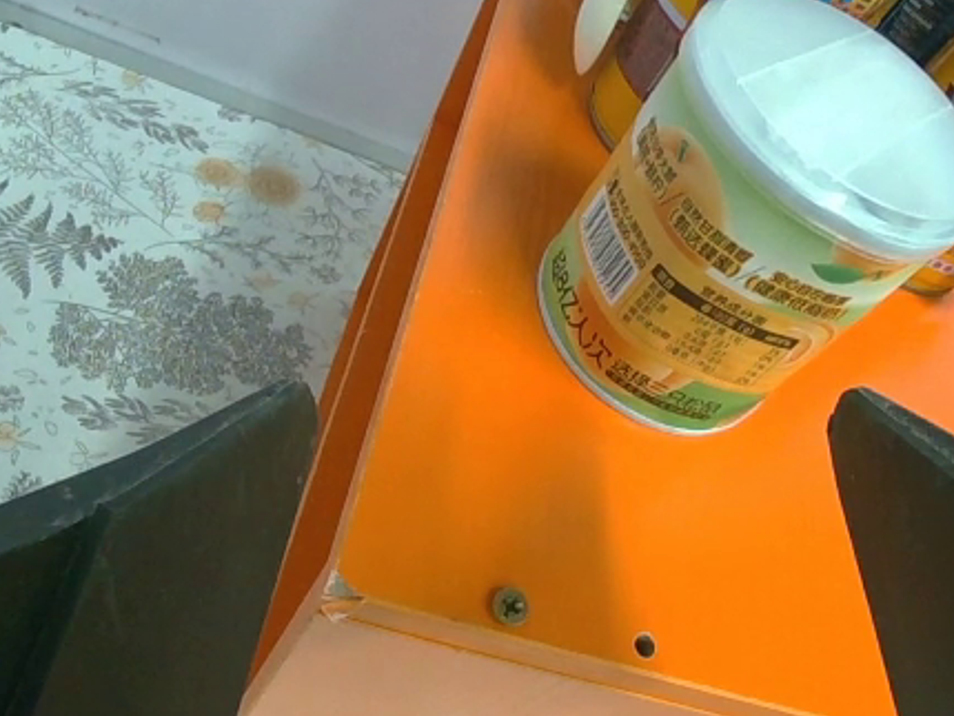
How far away does the short can sit from the point where this was shot? (Unit: centimetres) -> about 16.8 cm
The short can is on the left or the right of the end effector? -> right
